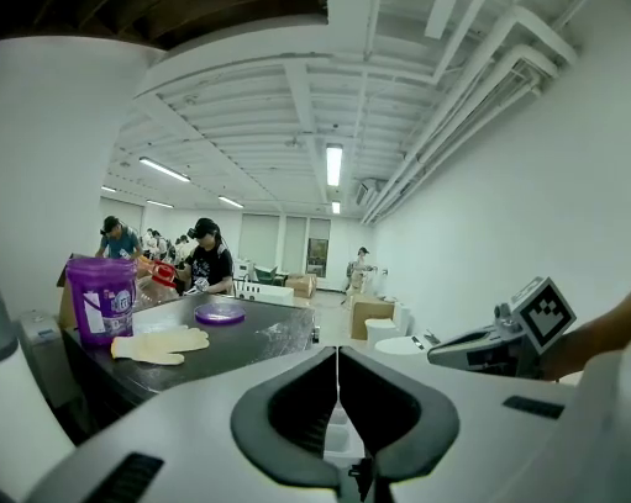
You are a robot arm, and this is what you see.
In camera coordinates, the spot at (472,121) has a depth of 1.132 m.
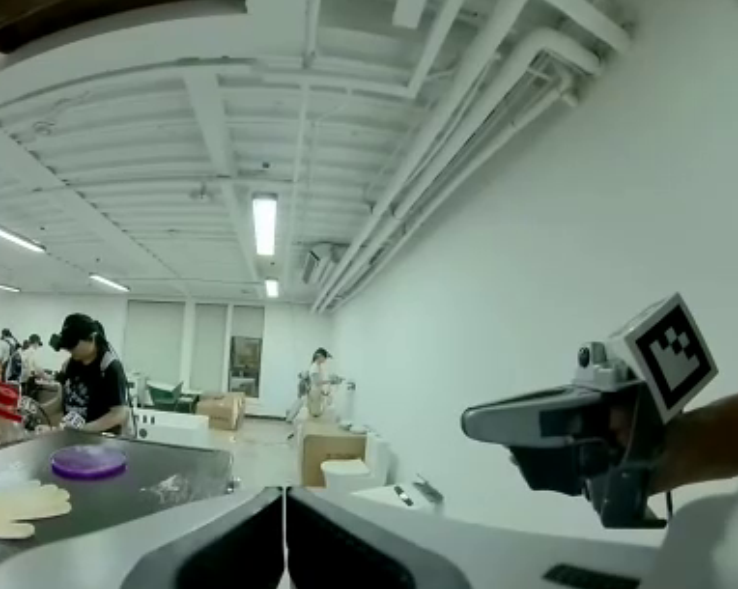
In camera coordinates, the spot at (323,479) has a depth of 2.613 m.
